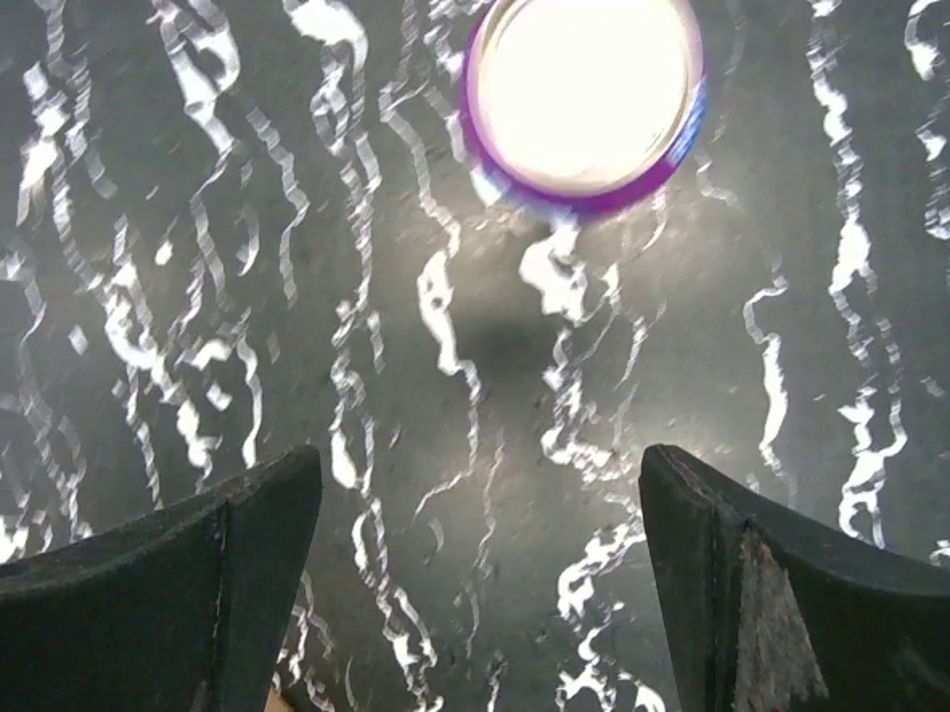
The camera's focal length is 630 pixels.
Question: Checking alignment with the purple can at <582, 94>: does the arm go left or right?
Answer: Right.

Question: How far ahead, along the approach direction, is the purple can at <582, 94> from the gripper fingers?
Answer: 2.7 inches.

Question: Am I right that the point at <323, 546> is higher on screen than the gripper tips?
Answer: No.

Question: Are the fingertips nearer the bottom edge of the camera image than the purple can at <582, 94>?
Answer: Yes.

